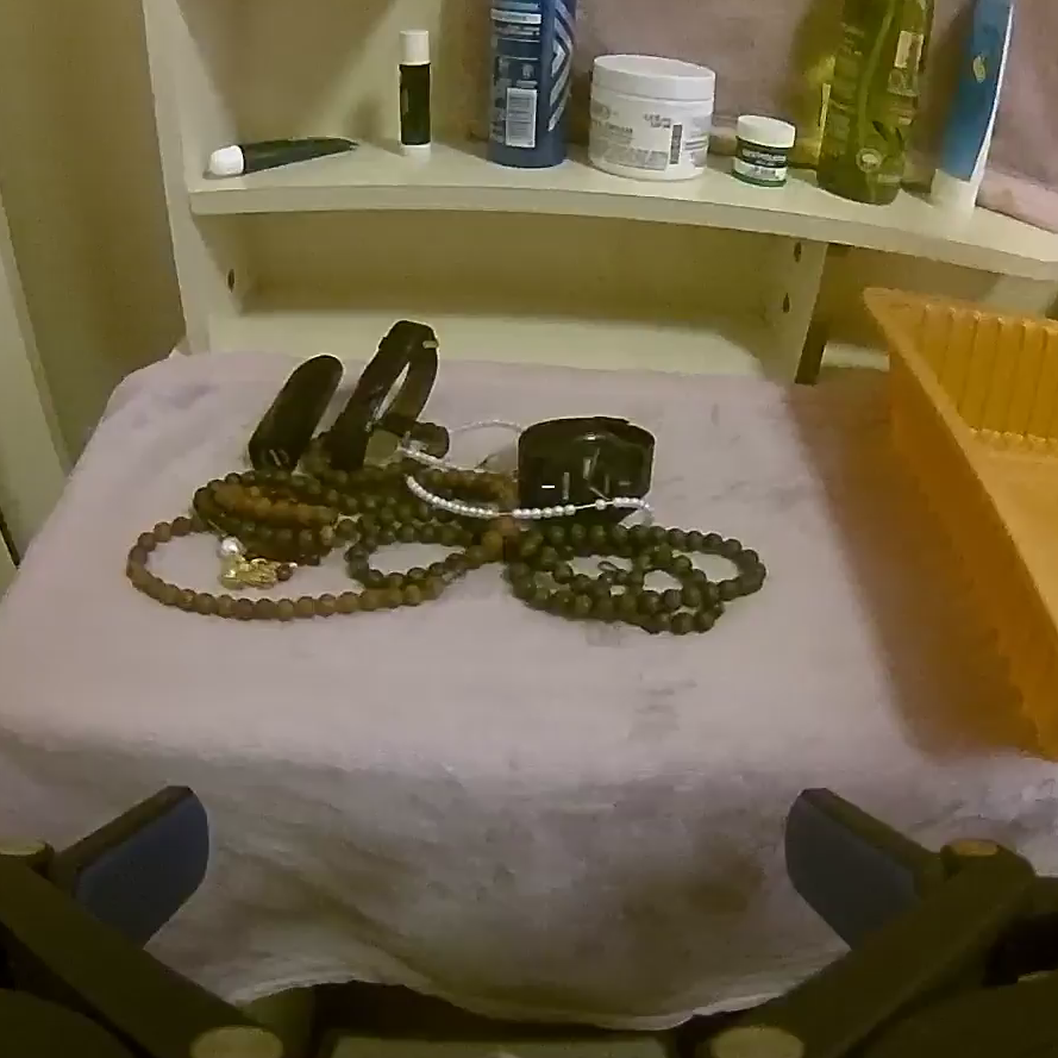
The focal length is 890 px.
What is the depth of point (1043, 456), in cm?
41.3
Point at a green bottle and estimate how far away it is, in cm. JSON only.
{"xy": [874, 54], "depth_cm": 36.0}
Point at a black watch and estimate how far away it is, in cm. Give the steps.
Pixel: (588, 452)
Edges: (516, 462), (652, 459)
Size in the image = √((652 − 516)² + (462 − 459)²) = 136 px
Real size ≈ 5.4 cm
Depth = focal length × real size ÷ size in the image = 890 × 5.4 ÷ 136 = 35.3 cm
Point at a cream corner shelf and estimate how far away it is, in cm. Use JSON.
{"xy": [642, 202], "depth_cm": 39.4}
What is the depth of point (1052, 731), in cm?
26.2
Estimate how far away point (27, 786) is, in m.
0.286
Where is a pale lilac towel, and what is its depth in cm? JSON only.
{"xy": [427, 732], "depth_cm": 28.0}
